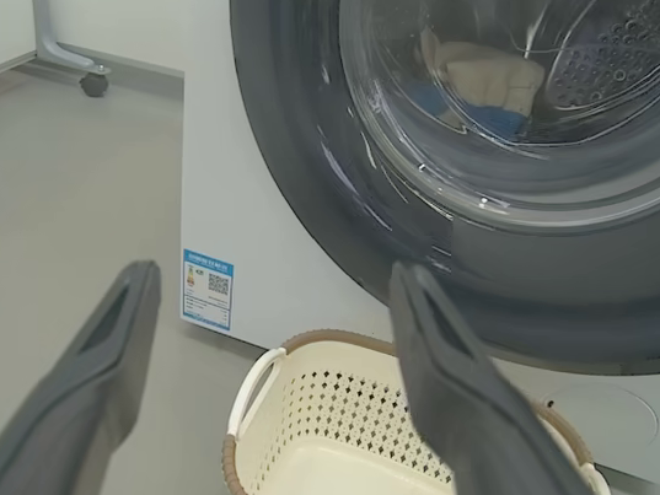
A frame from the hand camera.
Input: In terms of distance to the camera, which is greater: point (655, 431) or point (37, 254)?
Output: point (37, 254)
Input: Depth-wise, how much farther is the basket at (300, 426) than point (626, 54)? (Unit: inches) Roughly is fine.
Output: 6 inches
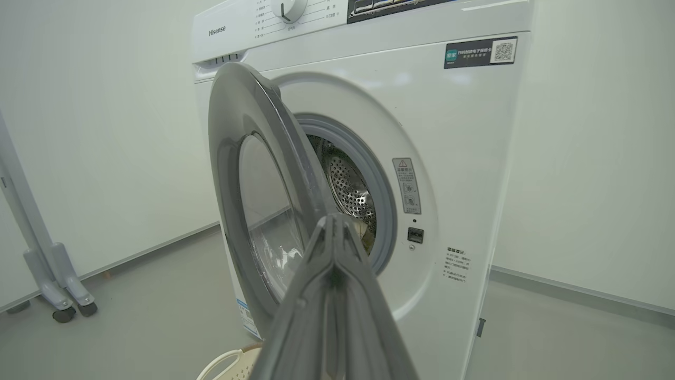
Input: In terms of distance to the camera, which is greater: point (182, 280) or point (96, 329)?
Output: point (182, 280)
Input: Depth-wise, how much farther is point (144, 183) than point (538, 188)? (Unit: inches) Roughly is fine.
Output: 14 inches
